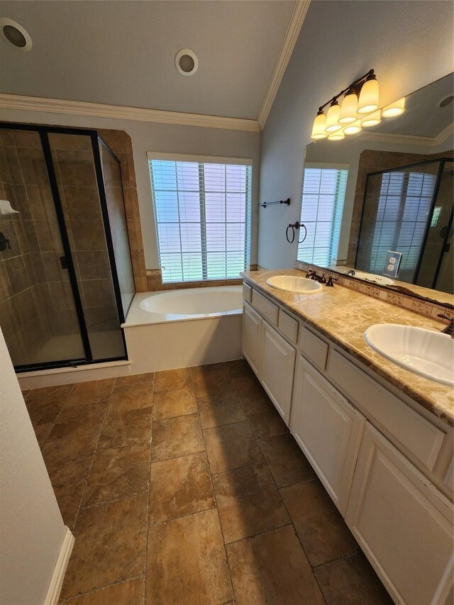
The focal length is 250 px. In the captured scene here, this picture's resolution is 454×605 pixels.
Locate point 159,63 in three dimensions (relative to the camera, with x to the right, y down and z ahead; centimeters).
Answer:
(-57, -201, 207)

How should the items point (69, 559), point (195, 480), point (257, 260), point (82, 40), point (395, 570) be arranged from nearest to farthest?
1. point (395, 570)
2. point (69, 559)
3. point (195, 480)
4. point (82, 40)
5. point (257, 260)

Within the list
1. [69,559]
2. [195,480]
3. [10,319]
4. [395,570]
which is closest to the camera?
[395,570]

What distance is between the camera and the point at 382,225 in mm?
1378

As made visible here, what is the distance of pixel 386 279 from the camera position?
54.1 inches

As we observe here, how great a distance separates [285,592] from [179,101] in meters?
3.53

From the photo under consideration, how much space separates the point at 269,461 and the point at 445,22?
2290 mm

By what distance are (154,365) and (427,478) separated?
206 cm

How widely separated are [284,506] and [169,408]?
988 mm

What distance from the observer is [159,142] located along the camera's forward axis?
8.68 ft

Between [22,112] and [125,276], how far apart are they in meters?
1.74

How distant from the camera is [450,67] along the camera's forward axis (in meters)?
1.06

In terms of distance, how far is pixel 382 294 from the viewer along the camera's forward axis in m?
1.40

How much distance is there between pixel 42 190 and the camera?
91.7 inches

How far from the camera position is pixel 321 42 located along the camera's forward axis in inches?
67.4

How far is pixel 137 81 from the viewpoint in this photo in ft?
7.21

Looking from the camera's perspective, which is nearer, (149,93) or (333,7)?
(333,7)

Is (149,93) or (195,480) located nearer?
(195,480)

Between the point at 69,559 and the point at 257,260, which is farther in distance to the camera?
the point at 257,260

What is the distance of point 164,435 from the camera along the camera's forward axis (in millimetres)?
1643

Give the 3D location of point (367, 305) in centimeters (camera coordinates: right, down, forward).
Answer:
(75, 2, 132)

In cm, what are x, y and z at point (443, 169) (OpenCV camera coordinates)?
(94, -58, 106)

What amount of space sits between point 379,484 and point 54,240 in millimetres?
2921
